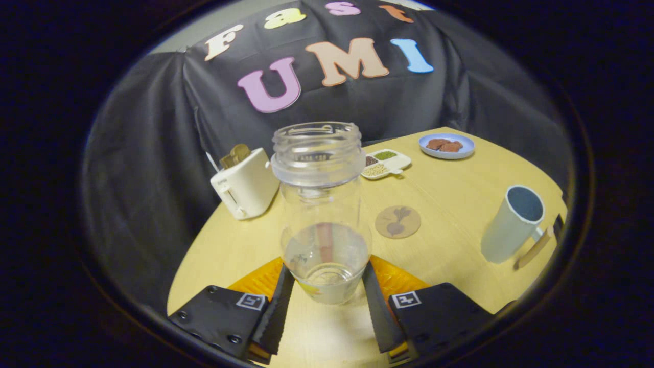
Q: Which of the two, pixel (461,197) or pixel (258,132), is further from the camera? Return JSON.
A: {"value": "pixel (258,132)"}
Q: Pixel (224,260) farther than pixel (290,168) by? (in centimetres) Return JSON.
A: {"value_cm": 25.1}
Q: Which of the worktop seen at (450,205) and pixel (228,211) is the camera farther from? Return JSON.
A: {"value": "pixel (228,211)"}
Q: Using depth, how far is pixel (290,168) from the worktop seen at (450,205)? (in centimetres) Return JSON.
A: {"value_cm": 34.5}
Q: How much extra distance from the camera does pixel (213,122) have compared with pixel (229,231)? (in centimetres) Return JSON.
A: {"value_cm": 22.6}
